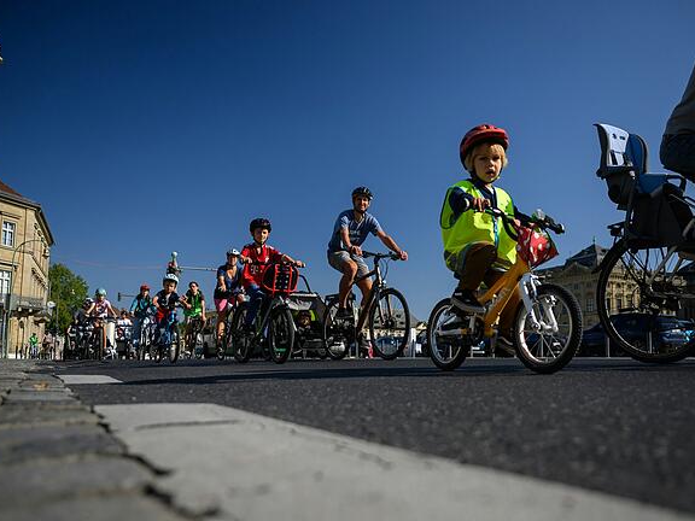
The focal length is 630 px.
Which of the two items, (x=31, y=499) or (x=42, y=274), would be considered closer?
(x=31, y=499)

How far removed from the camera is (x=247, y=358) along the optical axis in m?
9.93

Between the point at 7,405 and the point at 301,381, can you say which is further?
the point at 301,381

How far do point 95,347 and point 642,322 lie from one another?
15.5m

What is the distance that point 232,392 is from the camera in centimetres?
365

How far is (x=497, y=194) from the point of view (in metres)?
5.54

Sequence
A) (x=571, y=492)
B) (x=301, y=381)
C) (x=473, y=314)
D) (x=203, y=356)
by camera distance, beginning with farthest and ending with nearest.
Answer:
(x=203, y=356), (x=473, y=314), (x=301, y=381), (x=571, y=492)

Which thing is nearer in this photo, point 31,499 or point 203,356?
point 31,499

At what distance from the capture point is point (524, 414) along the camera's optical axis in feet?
7.19

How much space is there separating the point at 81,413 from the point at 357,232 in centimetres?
706

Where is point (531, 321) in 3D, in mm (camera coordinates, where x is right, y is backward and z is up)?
(1353, -4522, -448)

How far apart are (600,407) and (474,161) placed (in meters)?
3.61

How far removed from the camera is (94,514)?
1.06 metres

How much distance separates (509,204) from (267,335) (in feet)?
16.5

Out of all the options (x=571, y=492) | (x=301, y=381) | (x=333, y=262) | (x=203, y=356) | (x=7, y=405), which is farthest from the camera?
(x=203, y=356)

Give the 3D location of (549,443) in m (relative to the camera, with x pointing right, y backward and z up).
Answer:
(0.54, -1.65, -0.49)

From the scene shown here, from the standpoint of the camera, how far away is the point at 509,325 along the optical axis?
486 centimetres

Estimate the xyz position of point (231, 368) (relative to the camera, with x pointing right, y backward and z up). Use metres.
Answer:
(-1.36, -7.45, -1.27)

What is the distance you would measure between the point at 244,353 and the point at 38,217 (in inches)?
2552

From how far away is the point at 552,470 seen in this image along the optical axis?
135 cm

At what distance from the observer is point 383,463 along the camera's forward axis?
4.40 ft

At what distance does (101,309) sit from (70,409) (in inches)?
635

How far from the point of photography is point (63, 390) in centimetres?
409
